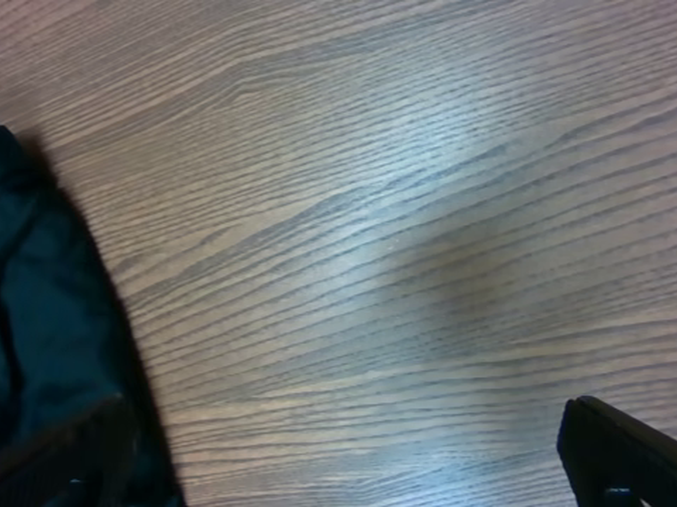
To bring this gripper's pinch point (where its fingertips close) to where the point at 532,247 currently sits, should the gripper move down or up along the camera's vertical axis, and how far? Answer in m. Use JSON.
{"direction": "up", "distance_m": 0.038}

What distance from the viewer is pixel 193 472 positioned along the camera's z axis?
0.344 m

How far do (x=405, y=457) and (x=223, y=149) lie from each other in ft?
0.794

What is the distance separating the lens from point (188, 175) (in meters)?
0.320

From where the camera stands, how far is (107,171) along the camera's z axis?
334mm

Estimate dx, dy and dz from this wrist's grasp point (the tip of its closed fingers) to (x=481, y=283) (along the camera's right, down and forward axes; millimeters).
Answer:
(88, -16, 190)

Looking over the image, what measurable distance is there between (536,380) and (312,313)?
15.0 cm

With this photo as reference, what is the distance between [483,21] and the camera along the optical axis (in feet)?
0.883

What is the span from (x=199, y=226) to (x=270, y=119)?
0.089 meters

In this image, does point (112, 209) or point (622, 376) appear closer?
point (622, 376)

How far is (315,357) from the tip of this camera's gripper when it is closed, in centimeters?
22.2

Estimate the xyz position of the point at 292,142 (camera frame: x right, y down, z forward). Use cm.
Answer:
(-3.0, -7.3, 30.2)

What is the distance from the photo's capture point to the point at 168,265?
33.1 cm

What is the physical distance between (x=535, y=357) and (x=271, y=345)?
0.568 ft

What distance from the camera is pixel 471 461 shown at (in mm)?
298

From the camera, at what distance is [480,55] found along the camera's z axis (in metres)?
0.271

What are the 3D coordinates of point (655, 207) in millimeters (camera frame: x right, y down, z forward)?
(183, -27, 259)

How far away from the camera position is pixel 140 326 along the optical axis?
1.118 ft

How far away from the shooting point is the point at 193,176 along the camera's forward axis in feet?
1.048

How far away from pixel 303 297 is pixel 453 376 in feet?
0.363

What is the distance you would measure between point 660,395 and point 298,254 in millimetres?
239

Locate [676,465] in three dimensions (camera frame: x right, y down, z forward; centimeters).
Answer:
(4.7, 3.0, 6.3)

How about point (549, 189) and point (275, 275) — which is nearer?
point (549, 189)

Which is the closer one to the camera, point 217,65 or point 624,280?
point 624,280

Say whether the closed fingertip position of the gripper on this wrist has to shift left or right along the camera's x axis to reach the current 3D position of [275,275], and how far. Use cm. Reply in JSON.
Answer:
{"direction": "left", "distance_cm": 4.4}
